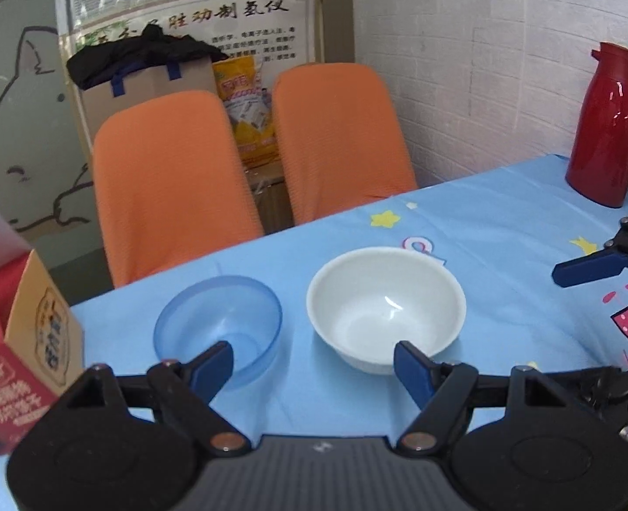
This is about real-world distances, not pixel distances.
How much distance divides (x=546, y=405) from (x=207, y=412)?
8.9 centimetres

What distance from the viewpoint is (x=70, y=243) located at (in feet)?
3.510

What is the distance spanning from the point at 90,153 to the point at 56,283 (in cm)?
62.8

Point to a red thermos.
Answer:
(608,125)

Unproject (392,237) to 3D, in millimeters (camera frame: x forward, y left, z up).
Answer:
(351, -86, 20)

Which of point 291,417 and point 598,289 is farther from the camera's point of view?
point 598,289

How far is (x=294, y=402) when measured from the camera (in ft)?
0.689

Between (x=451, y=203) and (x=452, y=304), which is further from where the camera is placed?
(x=451, y=203)

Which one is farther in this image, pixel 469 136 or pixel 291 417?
pixel 469 136

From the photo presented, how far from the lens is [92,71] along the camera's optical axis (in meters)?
0.655

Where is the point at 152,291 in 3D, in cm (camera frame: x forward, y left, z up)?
(31.0, 16.9, -3.7)

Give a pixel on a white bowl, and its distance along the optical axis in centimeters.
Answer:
[386,304], 26.9 centimeters

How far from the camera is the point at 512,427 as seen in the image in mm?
53

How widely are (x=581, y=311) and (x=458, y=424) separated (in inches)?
11.10

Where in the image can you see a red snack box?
(5,353)

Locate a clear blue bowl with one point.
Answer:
[219,322]

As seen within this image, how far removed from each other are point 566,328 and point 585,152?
37.7 cm

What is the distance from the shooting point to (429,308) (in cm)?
24.5

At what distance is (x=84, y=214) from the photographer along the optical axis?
3.440ft

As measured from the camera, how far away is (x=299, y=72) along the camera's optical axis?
722 mm

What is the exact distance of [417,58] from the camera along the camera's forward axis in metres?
0.833
